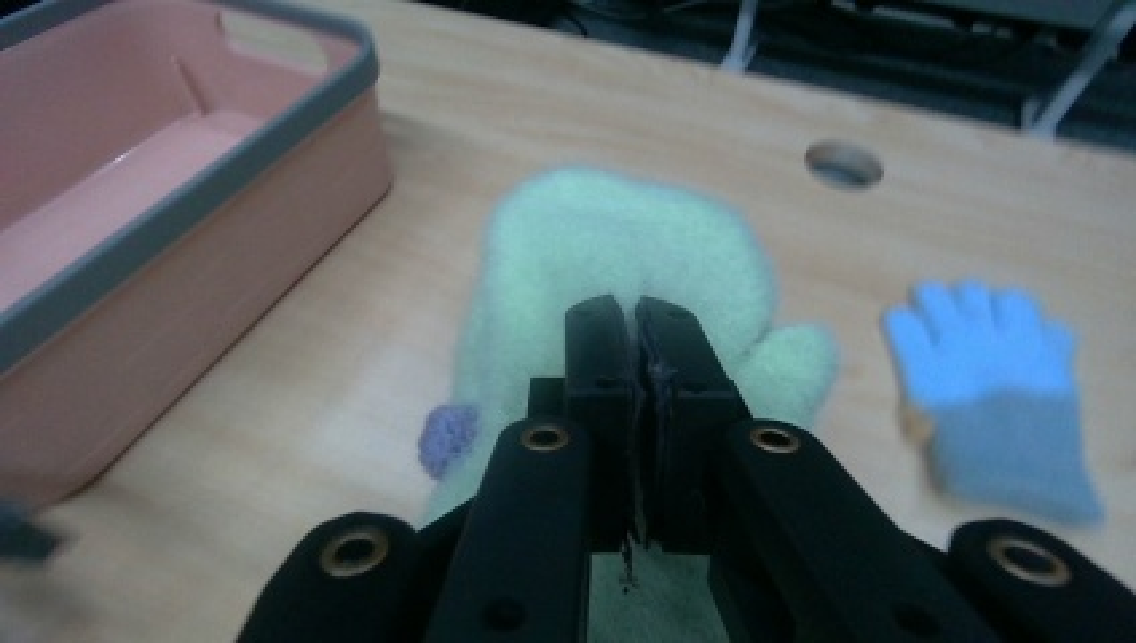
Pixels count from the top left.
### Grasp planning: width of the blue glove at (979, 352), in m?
0.070 m

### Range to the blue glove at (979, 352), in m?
0.273 m

